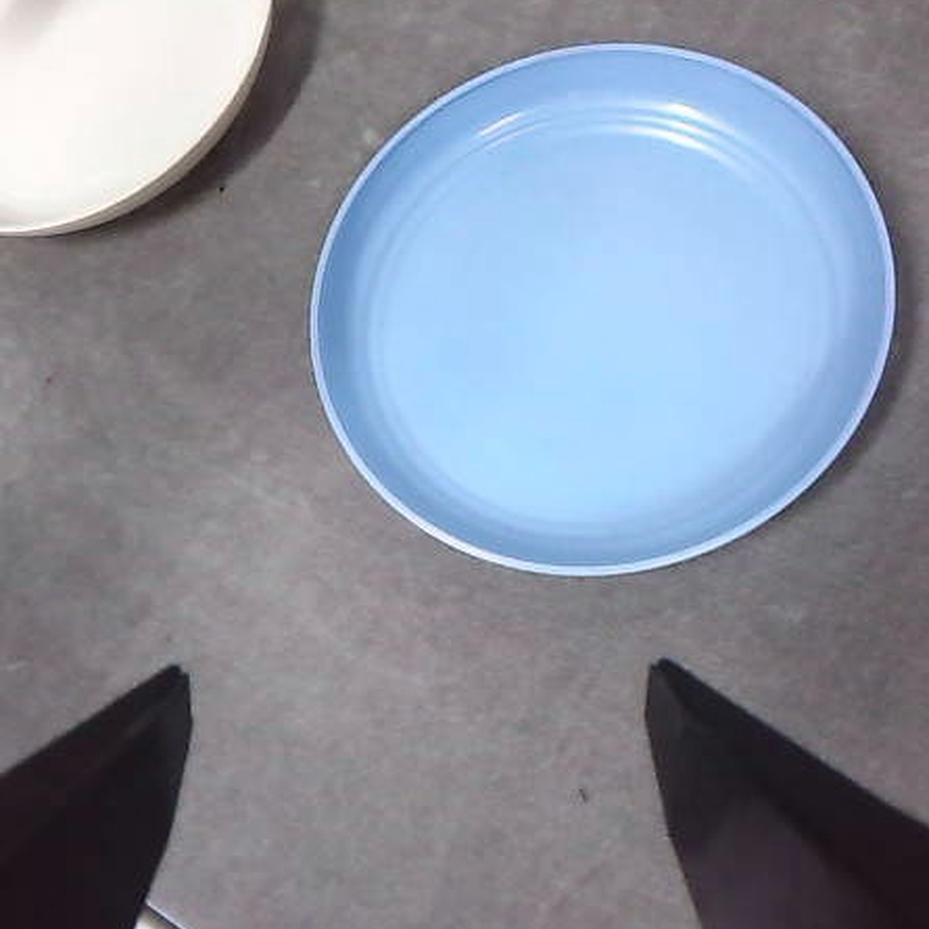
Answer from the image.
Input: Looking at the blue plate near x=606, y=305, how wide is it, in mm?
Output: 200 mm.
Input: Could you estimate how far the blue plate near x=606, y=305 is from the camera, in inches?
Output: 13.7 in.
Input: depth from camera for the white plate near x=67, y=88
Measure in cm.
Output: 43.4 cm.
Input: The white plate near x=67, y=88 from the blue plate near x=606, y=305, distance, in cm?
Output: 27.1 cm.
